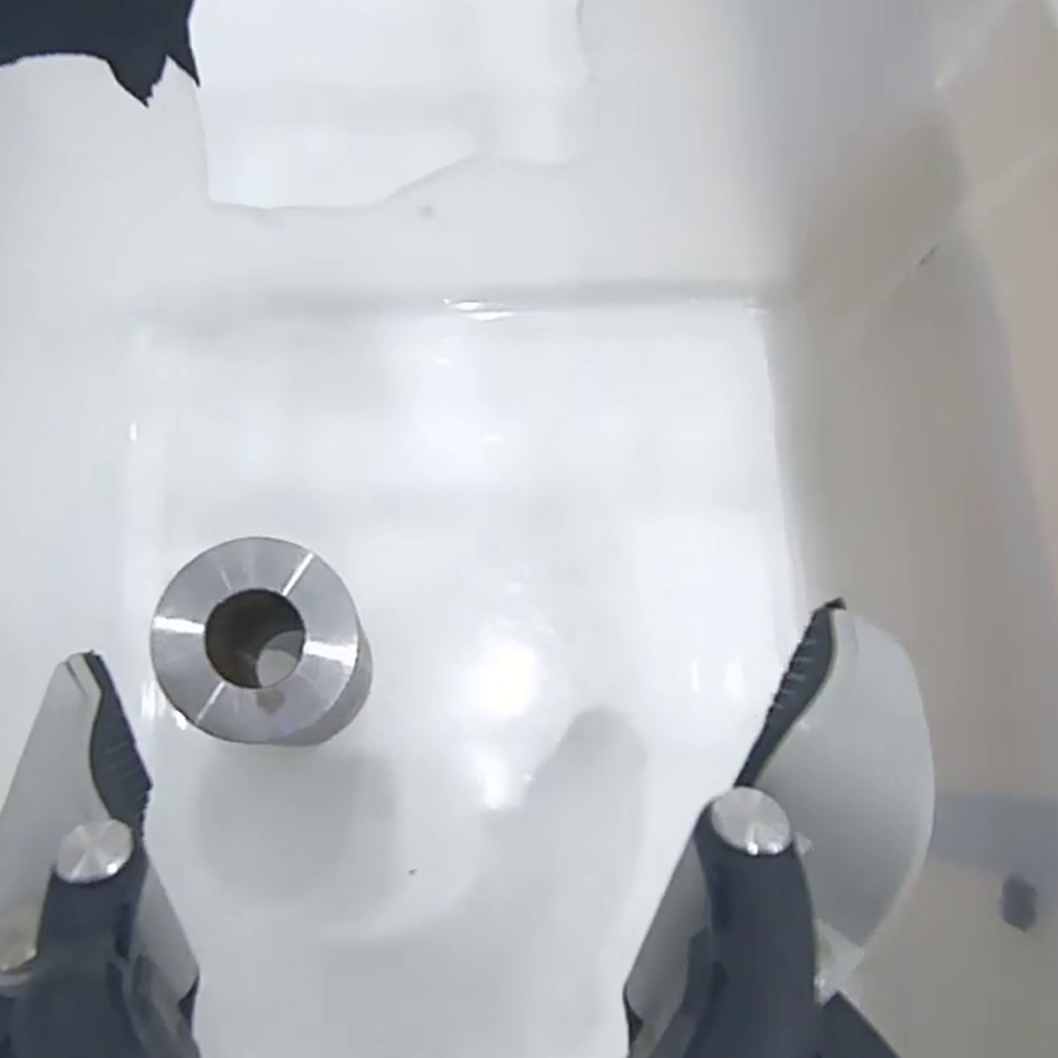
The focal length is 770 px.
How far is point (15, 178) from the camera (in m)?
0.14
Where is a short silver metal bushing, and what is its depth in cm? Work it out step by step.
Position in the image: (260, 645)
Edge pixels: (151, 641), (365, 641)
Size in pixels = 365 - 151 = 214 px
True size ≈ 3.9 cm
Depth = focal length · true size / size in pixels = 770 · 3.9 / 214 = 14.0 cm
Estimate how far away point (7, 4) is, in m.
0.12
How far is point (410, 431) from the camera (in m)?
0.20
